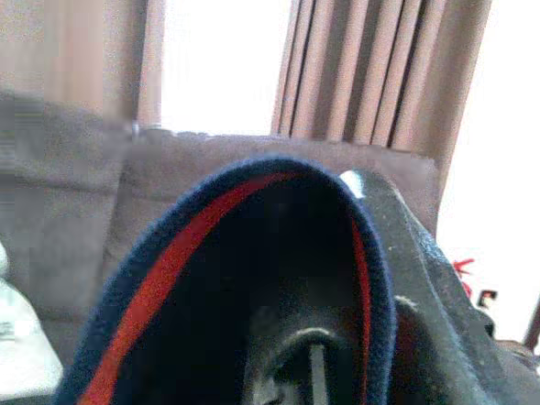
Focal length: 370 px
<question>Does the camera see the point at x=210, y=203 from a shorter distance than the point at x=126, y=152? Return a boolean.</question>
<answer>true</answer>
<question>Which one's nearer, the point at x=157, y=15 or the point at x=126, y=153?</question>
<answer>the point at x=126, y=153</answer>
<question>I'd like the distance from the camera to the point at x=297, y=143.</question>
<answer>93.2 cm</answer>
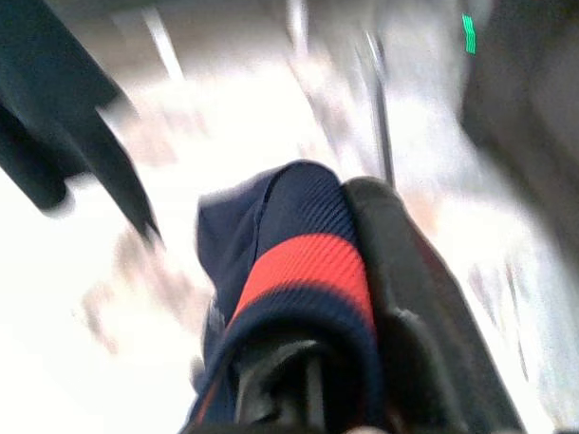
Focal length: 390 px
<question>Does the camera see the point at x=320, y=106 from a shorter distance than the point at x=125, y=259? Return a boolean.</question>
<answer>false</answer>
<question>Which one's nearer, the point at x=106, y=358 or the point at x=206, y=136?</question>
<answer>the point at x=106, y=358</answer>
<question>I'd like the distance from the camera to the point at x=134, y=264.</question>
<answer>86.8 cm</answer>
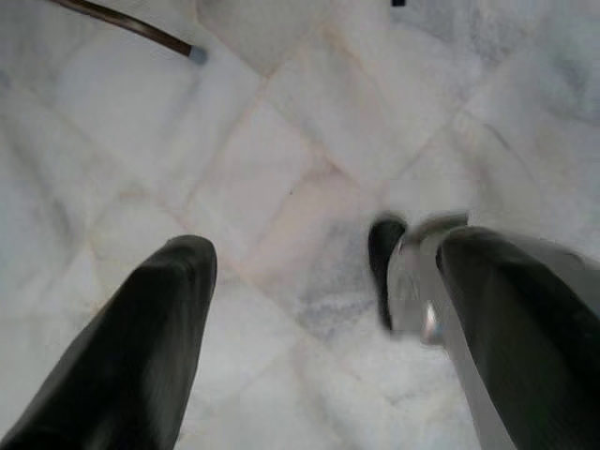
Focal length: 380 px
<question>Does the camera see the point at x=54, y=283 from a shorter distance than the point at x=555, y=19? Return a boolean.</question>
<answer>false</answer>
<question>I'd like the distance from the camera to the marble floor seen at x=281, y=141.</question>
<answer>63.5 cm</answer>
